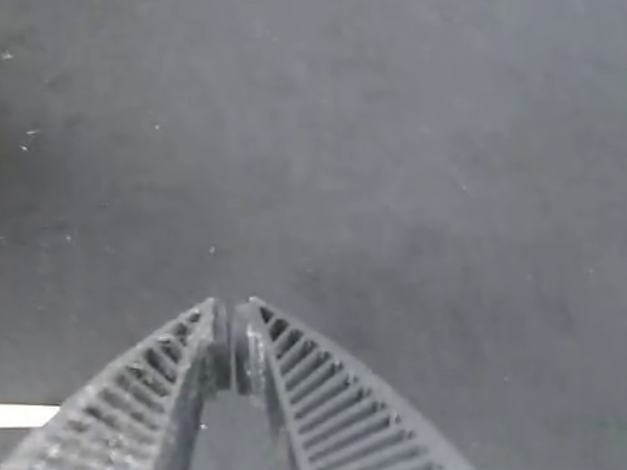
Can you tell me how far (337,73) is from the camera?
0.206 meters

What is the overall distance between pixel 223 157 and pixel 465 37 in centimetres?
9.3

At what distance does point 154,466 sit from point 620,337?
5.75 inches

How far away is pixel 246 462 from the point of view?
162 millimetres

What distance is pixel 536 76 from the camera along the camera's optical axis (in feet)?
0.698

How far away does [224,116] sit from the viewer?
7.75 inches

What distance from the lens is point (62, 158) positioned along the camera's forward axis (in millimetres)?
186

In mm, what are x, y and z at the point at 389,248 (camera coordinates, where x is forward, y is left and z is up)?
(186, -23, -4)

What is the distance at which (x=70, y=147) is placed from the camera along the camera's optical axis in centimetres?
18.8

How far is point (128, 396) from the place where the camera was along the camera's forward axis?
0.325ft

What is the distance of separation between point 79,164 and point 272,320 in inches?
3.82

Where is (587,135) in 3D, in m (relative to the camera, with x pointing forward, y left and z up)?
(0.206, -0.088, 0.032)

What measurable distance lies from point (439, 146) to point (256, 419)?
10.1cm

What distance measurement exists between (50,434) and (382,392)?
0.051 meters

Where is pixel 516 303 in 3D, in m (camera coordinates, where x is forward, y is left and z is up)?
(0.184, -0.058, -0.020)

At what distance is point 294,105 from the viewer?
0.201 meters

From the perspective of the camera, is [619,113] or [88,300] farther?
[619,113]

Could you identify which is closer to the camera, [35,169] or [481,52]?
[35,169]

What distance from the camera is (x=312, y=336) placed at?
11.6cm

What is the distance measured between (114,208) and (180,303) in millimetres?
36

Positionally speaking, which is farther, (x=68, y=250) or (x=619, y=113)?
(x=619, y=113)
